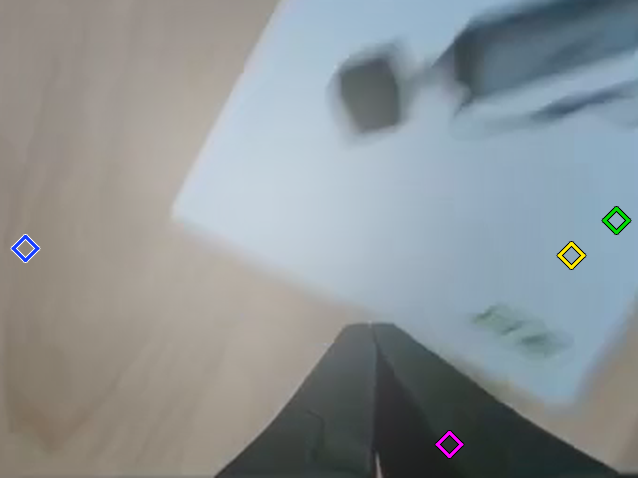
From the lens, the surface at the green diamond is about 10.9 cm away.
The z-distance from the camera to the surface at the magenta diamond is 6.4 cm.
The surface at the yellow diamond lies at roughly 11.0 cm from the camera.
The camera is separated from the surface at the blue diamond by 11.7 cm.
